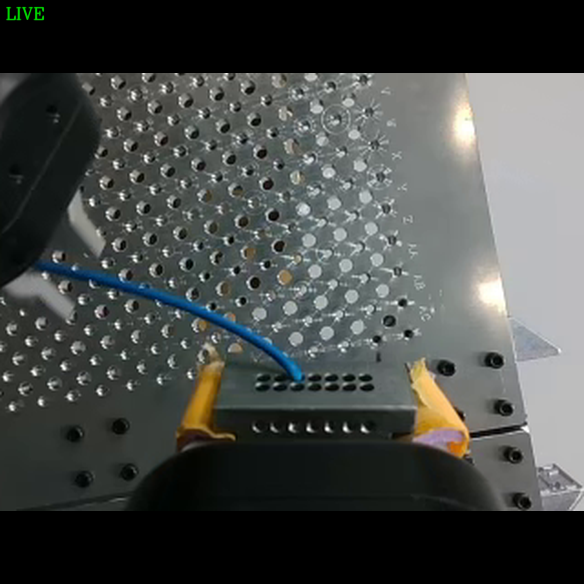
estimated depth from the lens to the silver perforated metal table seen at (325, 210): 34.6 cm
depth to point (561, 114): 34.6 cm
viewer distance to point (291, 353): 34.8 cm
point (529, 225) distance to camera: 35.2 cm
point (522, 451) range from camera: 33.7 cm
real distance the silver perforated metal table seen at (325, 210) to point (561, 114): 15.9 cm
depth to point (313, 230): 34.7 cm
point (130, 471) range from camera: 35.8 cm
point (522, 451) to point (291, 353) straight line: 15.6 cm
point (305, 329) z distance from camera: 34.8 cm
